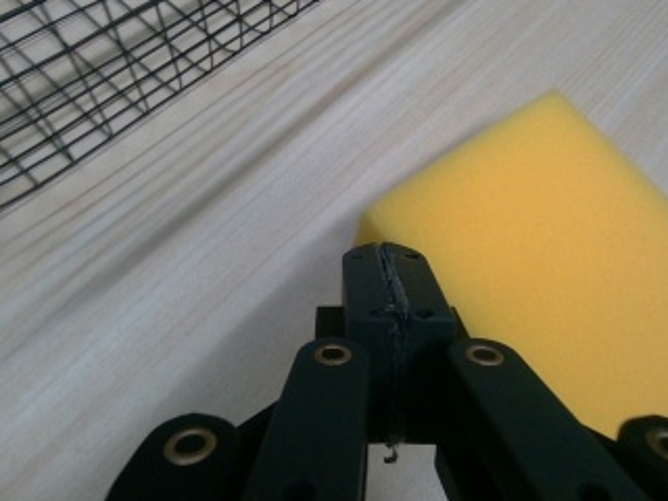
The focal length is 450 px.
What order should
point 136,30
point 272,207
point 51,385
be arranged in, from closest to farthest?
1. point 51,385
2. point 272,207
3. point 136,30

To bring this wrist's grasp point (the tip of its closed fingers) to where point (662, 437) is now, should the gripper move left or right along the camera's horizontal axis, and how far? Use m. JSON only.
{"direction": "right", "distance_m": 0.030}

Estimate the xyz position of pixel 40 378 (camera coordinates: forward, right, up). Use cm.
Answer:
(11.6, -7.5, -3.3)

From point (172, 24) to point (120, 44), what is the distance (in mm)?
19

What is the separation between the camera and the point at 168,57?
0.156 m

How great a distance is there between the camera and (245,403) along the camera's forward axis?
0.118 metres

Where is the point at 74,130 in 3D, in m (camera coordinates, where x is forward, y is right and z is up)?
(0.143, -0.082, 0.038)

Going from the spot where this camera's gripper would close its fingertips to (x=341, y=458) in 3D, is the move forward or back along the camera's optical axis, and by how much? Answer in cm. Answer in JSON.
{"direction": "back", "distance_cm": 6.3}

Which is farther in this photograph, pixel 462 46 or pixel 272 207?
pixel 462 46

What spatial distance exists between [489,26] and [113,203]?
15.2 centimetres

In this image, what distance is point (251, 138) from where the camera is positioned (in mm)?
148

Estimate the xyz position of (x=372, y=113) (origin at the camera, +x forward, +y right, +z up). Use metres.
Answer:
(0.156, 0.013, 0.047)

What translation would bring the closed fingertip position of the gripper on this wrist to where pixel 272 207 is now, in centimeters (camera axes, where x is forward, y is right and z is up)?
(2.6, -3.0, 2.1)

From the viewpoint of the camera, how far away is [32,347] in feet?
0.389

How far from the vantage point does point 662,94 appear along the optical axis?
0.171 m

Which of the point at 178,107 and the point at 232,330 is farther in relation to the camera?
the point at 178,107

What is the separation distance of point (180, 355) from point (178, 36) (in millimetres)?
112

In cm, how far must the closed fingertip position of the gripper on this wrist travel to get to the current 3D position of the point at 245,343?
4.1

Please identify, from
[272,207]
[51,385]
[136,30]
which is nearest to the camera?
[51,385]

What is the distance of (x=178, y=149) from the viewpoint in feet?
0.472

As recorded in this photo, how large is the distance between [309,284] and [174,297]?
0.125ft

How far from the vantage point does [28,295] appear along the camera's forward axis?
123mm

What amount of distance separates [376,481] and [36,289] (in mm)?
102

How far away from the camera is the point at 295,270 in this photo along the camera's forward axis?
13.3 cm

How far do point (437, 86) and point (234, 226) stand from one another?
0.291 feet

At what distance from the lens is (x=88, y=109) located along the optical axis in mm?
146

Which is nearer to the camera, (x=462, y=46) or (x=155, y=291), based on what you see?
(x=155, y=291)
